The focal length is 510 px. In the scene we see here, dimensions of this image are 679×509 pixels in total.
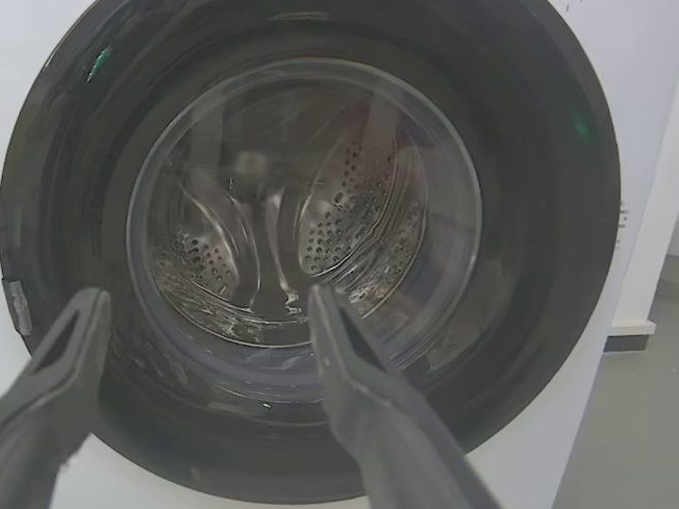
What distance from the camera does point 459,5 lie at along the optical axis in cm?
38.1

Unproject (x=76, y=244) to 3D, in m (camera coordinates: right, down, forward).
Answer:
(-0.209, -0.009, 0.380)

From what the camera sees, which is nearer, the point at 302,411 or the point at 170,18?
the point at 170,18

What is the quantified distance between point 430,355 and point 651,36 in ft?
1.026

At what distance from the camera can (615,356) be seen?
134.6 cm

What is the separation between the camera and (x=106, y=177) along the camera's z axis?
378mm

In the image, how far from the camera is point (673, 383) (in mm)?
1261

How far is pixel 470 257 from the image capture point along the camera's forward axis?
0.489m

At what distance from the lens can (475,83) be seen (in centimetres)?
41.3

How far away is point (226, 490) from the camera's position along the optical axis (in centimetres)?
47.5

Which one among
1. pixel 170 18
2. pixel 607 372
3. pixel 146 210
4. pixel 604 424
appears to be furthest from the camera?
pixel 607 372

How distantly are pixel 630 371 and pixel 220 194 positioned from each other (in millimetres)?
1168

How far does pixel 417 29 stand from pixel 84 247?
300mm

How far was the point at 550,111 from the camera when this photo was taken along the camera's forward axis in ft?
1.384

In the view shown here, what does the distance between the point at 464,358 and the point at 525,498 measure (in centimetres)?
23.2

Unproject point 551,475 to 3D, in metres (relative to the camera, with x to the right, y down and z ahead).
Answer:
(0.227, 0.242, 0.610)

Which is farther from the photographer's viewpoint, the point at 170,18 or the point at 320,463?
the point at 320,463

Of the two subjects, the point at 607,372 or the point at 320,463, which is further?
the point at 607,372

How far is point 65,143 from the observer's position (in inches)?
13.68

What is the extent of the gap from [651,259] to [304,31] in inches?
47.55

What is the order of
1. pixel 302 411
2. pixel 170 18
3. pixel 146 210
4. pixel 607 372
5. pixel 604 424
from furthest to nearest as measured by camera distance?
pixel 607 372, pixel 604 424, pixel 302 411, pixel 146 210, pixel 170 18

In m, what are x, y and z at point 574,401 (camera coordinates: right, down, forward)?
(0.234, 0.150, 0.577)

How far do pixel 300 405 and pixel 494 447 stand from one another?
220mm
